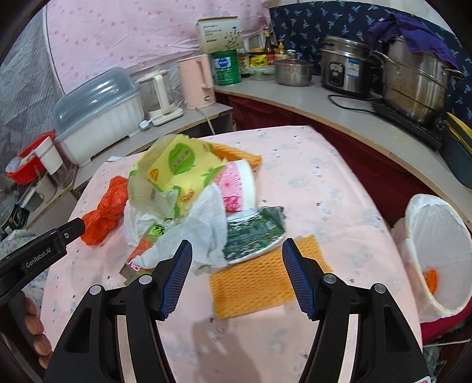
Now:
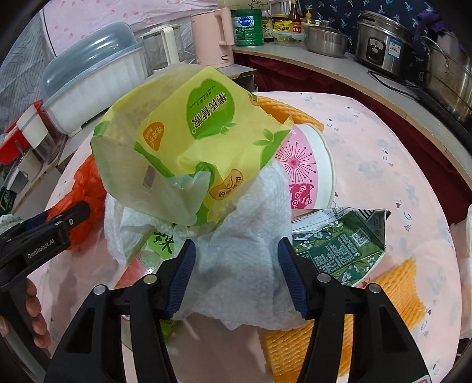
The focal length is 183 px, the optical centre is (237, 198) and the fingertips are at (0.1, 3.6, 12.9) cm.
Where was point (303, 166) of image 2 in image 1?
[233, 186]
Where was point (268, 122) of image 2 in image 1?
[213, 161]
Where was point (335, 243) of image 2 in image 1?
[255, 227]
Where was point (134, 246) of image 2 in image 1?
[144, 232]
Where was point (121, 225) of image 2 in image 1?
[136, 221]
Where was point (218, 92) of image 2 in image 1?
[185, 149]
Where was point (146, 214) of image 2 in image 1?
[151, 214]
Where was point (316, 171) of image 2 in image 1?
[242, 188]
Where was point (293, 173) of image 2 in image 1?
[226, 190]
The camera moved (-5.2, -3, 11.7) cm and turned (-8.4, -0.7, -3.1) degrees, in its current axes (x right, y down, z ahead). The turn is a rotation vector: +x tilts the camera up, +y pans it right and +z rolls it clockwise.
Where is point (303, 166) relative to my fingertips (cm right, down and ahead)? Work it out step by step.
In image 1: (233, 186)
Lens distortion: small
Corrected for the turn = (233, 186) rotated by (8.4, 0.7, 3.1) degrees = (237, 158)
Parallax in x = 237 - 303 = -66 px
Pixels from centre = 237 - 237 = 0 px
Depth = (focal length * move right - pixels from centre * move ahead) / parallax = (183 * (-5.2) - 0 * 11.7) / (-66) = (-951.6 - 0) / (-66) = -951.6 / (-66) = 14.4 cm
Right of the camera ~ 5.5 cm
Down from the camera ~ -2.6 cm
Offset = (right, down, depth) - fingertips = (5.5, -2.6, 14.4) - (0.1, 3.6, 12.9) = (5.4, -6.2, 1.5) cm
Between the fingers? no
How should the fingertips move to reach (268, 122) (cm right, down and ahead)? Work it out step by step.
In image 1: (213, 161)
Lens distortion: small
Corrected for the turn = (213, 161) rotated by (8.4, 0.7, 3.1) degrees = (217, 131)
Parallax in x = 217 - 268 = -51 px
Pixels from centre = 217 - 237 = -20 px
Depth = (focal length * move right - pixels from centre * move ahead) / parallax = (183 * (-5.2) - (-20) * 11.7) / (-51) = (-951.6 - (-234)) / (-51) = -717.6 / (-51) = 14.1 cm
Right of the camera ~ 2.6 cm
Down from the camera ~ -6.3 cm
Offset = (right, down, depth) - fingertips = (2.6, -6.3, 14.1) - (0.1, 3.6, 12.9) = (2.5, -9.9, 1.2) cm
Between the fingers? no
